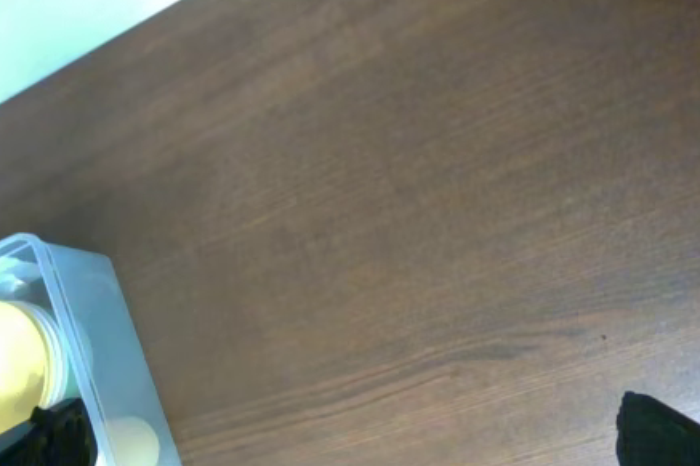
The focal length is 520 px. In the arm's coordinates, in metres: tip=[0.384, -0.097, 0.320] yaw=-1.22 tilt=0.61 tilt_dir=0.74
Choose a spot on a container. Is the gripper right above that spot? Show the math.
Container: pixel (53, 277)
Spot straight below the gripper: (451, 331)
Error right in the image ≈ -0.301 m
Error up in the image ≈ 0.041 m
Image right, in the arm's axes = (cos(yaw), sin(yaw)) = (cos(-1.22), sin(-1.22)) = (0.344, -0.939)
Image up, in the arm's axes = (-sin(yaw), cos(yaw)) = (0.939, 0.344)
Move = error right * image right + error up * image up = -0.301 * (0.344, -0.939) + 0.041 * (0.939, 0.344) = (-0.065, 0.297) m
New position = tip + move = (0.384, -0.097) + (-0.065, 0.297) = (0.319, 0.200) m
Distance to move = sqrt((-0.065)^2 + 0.297^2) = 0.304 m
Lined up (within 0.02 m)? 0.304 >= 0.02, so no
